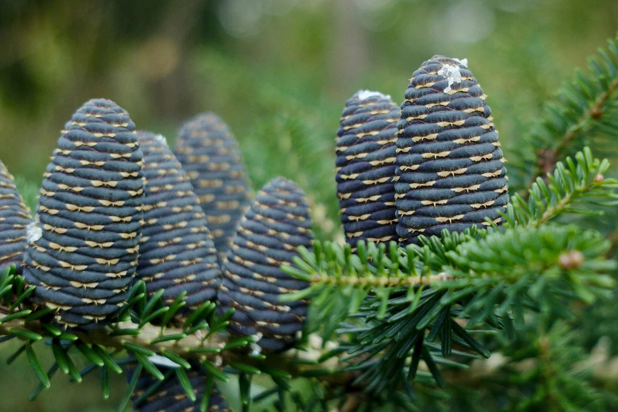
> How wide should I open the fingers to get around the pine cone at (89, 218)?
26 mm.
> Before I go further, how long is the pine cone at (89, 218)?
58 mm.
